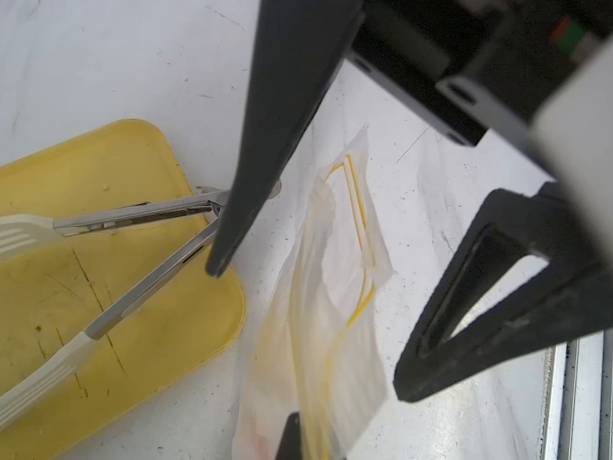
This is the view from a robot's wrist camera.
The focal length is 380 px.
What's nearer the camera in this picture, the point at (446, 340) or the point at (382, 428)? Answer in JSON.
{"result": "point at (446, 340)"}

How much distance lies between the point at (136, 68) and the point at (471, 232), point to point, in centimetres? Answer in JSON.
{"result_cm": 36.8}

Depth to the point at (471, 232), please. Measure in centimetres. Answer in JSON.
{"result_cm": 14.4}

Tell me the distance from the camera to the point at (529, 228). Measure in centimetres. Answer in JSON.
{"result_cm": 12.1}

